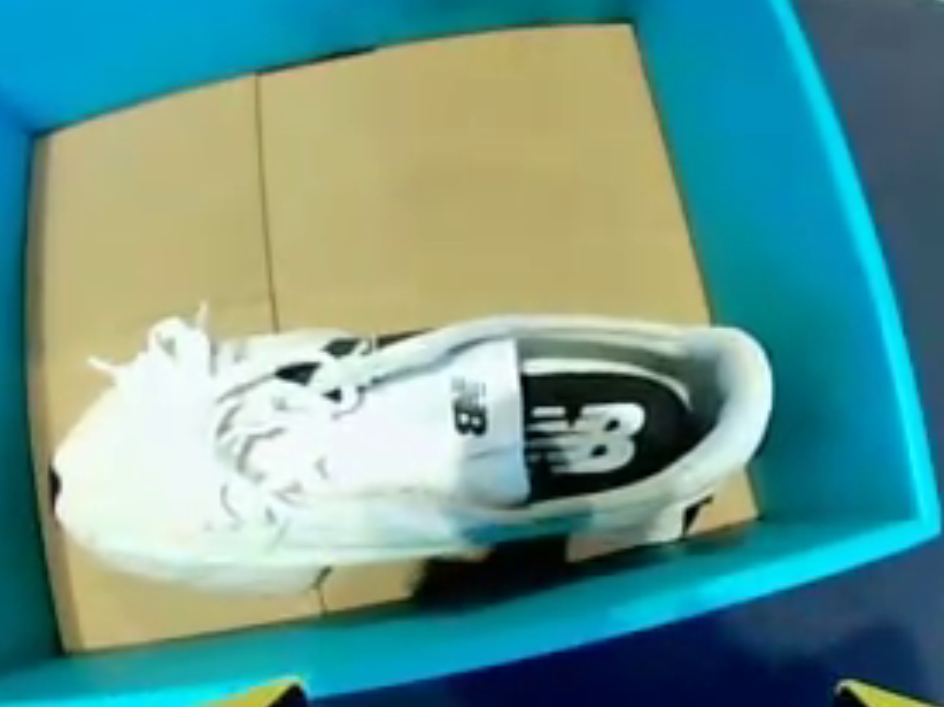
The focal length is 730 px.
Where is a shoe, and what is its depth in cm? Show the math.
Pixel: (260, 463)
Edges: (410, 337), (412, 561)
Span in pixels = sqrt((412 - 410)**2 + (561 - 337)**2) = 224 px
Physical span ~ 7.7 cm
Distance = focal length * physical span / span in pixels = 730 * 7.7 / 224 = 25.1 cm
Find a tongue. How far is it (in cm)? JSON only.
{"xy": [435, 429], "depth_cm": 22.7}
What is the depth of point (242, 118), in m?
0.328
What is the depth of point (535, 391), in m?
0.274
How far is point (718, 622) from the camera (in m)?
0.342
